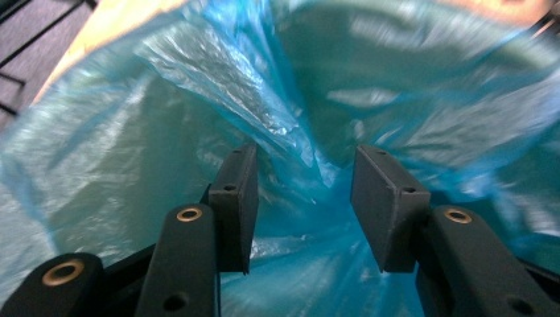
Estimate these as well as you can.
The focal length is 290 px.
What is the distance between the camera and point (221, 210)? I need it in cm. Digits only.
7.6

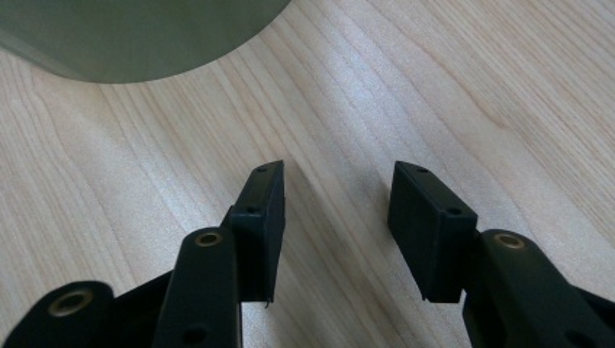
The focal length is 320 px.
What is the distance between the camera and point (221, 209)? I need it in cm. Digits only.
11.3

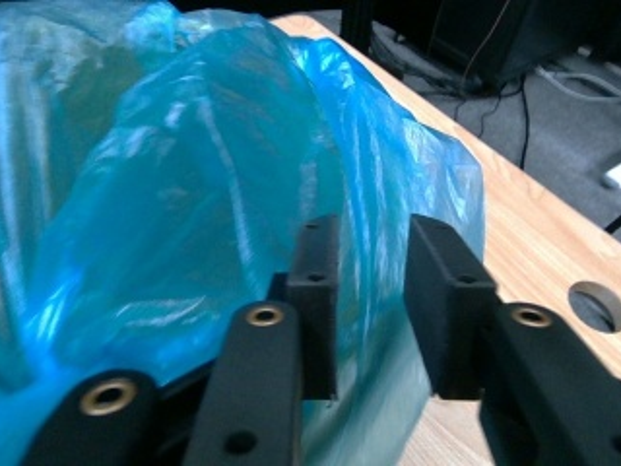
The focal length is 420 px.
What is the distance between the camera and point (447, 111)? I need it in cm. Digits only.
154.5

